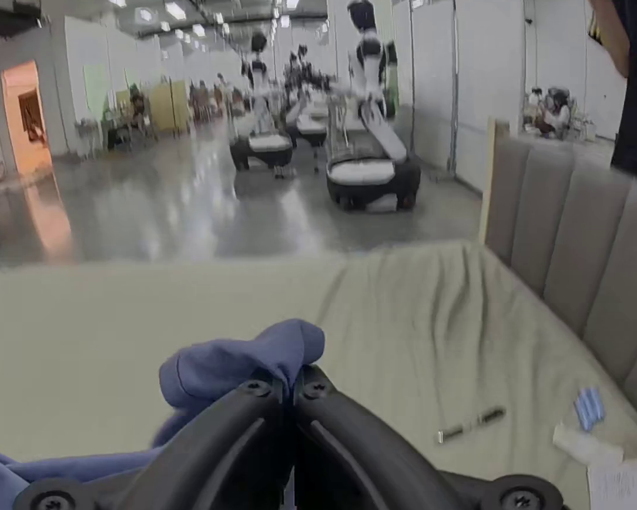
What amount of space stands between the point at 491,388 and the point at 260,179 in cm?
326.5

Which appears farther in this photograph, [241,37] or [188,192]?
[241,37]

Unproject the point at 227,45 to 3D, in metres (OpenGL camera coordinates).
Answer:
(-1.961, 4.687, -6.315)

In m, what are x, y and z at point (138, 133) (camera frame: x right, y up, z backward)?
(-3.681, 2.471, -5.918)

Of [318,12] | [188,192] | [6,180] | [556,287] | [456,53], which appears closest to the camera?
[556,287]

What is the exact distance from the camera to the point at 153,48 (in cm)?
606.1

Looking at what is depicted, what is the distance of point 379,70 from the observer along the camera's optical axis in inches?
78.42

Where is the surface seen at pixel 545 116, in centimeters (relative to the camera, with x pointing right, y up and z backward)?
(336.5, 190.4, -390.5)

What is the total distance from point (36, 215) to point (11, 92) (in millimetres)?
4786

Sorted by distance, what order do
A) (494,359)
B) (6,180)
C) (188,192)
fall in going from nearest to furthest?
(494,359) < (188,192) < (6,180)

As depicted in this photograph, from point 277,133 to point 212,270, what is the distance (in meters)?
3.30

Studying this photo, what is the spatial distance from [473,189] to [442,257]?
7.532 ft

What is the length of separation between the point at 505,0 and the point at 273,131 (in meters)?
2.95

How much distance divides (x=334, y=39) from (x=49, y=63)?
572.2 cm

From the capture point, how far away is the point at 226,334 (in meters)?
0.67

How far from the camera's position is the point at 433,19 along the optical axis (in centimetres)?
277.1

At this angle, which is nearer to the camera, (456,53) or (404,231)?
(404,231)

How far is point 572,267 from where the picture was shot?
0.61 m

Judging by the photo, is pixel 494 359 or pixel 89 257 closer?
pixel 494 359

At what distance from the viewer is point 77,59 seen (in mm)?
4816

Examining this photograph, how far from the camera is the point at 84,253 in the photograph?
6.772 ft

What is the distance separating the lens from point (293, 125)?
180.44 inches

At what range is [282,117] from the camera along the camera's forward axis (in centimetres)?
470.8
